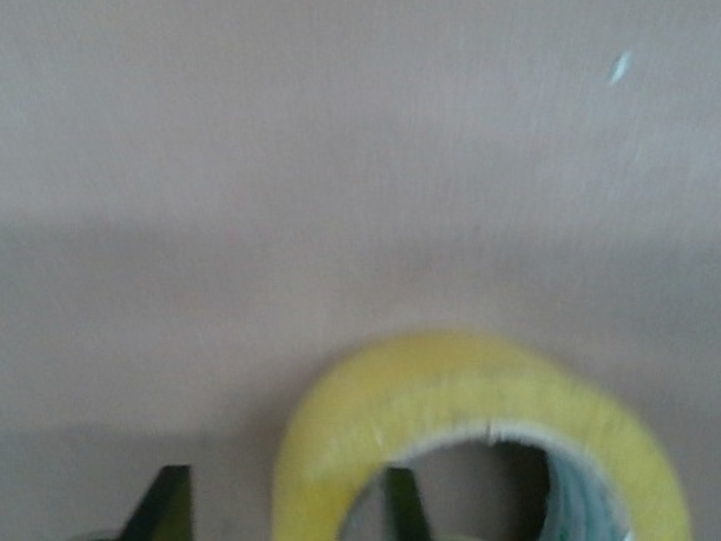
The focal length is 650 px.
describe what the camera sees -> A blurry close view of a yellow roll of tape on a plain greyish-beige surface, with dark gripper fingertips at the bottom edge.
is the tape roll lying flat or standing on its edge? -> lying flat
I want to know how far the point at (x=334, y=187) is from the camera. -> 19.3 cm
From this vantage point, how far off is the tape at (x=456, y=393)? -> 15.5 cm
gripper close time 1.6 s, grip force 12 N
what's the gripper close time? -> 1.6 s
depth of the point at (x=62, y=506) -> 19.3 cm
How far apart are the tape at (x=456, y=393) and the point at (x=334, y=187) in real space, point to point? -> 7.2 cm
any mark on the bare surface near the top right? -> a small pale fleck
